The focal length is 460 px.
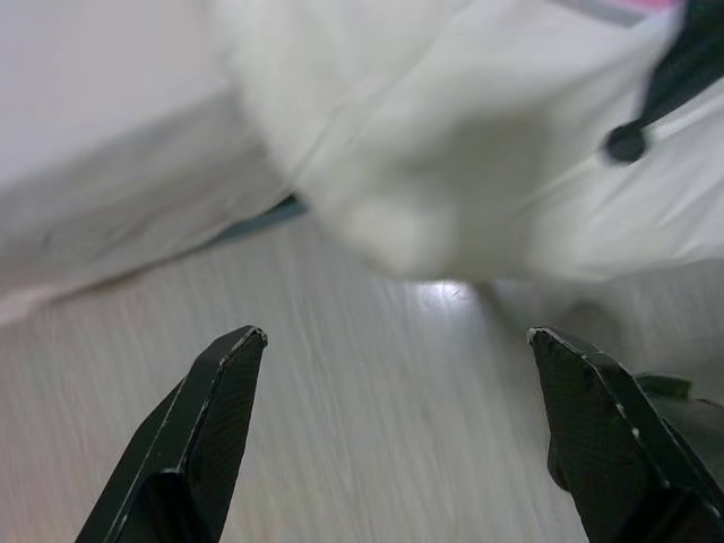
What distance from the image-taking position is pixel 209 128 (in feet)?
0.944

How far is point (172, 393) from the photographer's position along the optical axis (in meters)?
0.081

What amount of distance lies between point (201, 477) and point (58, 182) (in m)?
0.354

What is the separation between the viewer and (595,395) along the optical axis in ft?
0.273

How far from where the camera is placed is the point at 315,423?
649 millimetres

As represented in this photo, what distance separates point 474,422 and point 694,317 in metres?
0.291

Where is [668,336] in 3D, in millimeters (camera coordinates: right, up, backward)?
(363, -79, -550)

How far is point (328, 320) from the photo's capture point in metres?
0.645

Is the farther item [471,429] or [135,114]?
[471,429]

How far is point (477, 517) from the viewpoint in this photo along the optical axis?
604 millimetres

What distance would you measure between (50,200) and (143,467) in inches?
14.18

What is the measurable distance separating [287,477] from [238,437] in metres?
0.628

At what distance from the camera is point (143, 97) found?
309 mm

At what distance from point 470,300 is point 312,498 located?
0.353 meters

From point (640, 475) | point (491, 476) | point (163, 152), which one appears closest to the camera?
point (640, 475)

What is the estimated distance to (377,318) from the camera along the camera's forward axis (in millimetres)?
632

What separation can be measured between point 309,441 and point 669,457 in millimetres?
635

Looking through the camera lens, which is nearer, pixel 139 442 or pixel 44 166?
pixel 139 442

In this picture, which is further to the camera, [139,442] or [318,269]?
[318,269]

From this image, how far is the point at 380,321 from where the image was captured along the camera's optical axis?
63.1 cm

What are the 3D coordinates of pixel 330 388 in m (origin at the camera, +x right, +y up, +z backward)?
(-0.048, -0.165, -0.644)

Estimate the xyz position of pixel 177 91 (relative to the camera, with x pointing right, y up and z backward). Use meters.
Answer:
(-0.122, 0.116, -0.297)

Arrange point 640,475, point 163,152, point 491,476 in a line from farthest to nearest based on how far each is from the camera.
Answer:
point 491,476 → point 163,152 → point 640,475
